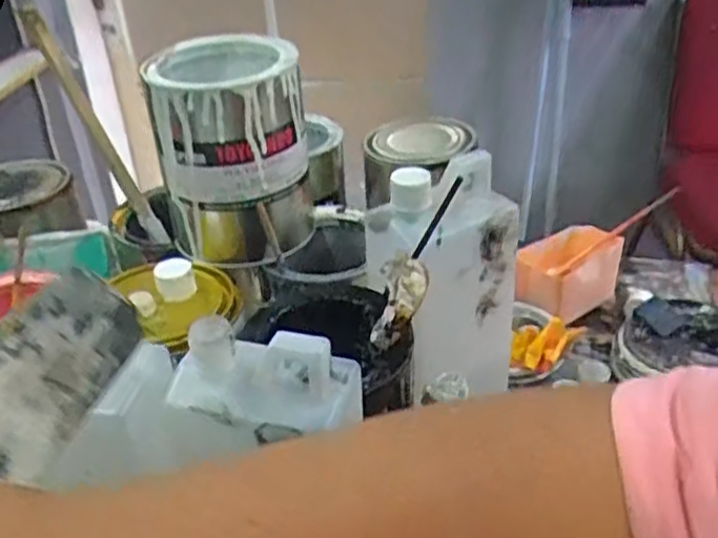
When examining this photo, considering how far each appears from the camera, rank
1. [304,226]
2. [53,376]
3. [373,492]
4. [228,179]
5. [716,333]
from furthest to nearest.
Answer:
1. [716,333]
2. [304,226]
3. [228,179]
4. [53,376]
5. [373,492]

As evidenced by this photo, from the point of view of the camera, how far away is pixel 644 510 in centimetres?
25.5

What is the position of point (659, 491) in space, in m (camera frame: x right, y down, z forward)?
(0.101, 0.074, 0.256)

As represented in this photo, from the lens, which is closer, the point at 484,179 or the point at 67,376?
the point at 67,376

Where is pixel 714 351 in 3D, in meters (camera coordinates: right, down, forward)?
(0.298, 0.069, 0.641)

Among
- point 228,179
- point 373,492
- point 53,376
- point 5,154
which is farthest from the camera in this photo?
point 5,154

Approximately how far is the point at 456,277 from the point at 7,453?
34.0cm

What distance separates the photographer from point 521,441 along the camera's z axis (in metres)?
0.254

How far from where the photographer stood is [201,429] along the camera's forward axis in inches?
15.43

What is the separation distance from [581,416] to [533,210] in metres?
1.826

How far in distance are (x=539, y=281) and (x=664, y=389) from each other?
40.9cm

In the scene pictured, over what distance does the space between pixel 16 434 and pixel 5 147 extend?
1.641 meters

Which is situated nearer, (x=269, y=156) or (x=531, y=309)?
(x=269, y=156)

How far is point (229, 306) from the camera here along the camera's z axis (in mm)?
536

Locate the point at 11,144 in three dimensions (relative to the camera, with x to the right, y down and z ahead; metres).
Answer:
(-0.768, -0.275, 1.686)

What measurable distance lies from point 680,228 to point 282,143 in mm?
1156

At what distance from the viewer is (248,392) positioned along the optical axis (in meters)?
0.399

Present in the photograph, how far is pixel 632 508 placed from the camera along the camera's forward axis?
25.7 centimetres

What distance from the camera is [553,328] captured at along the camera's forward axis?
664 mm

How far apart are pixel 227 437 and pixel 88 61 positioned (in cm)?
175.5

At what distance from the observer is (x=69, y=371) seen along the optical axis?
258 millimetres

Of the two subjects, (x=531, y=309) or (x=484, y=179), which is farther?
(x=531, y=309)

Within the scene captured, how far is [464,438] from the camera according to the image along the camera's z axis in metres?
0.242
